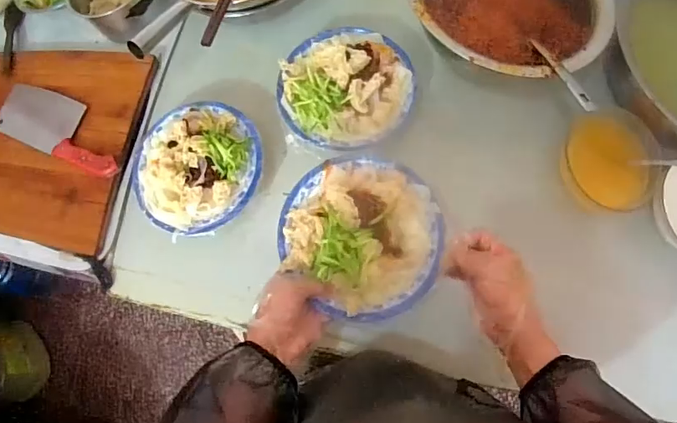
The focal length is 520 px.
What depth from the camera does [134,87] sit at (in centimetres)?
67.7

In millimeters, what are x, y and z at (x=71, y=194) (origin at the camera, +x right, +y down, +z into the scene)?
(-373, -36, 651)

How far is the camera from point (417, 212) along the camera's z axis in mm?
529

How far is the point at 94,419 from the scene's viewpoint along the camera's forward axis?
4.407ft

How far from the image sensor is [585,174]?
0.672 m

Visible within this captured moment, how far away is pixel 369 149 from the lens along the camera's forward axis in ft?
2.138

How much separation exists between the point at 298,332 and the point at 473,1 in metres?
0.446

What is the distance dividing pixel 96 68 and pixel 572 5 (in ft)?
2.200

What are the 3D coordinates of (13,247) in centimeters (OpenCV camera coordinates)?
(-48.3, 3.2, 65.2)

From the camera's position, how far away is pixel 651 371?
62.9 centimetres

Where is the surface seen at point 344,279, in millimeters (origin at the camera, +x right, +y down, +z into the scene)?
(6, 69, 523)

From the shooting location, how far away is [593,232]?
67.5 cm

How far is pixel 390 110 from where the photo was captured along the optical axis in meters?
0.623

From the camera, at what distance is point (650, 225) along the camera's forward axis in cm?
65.4
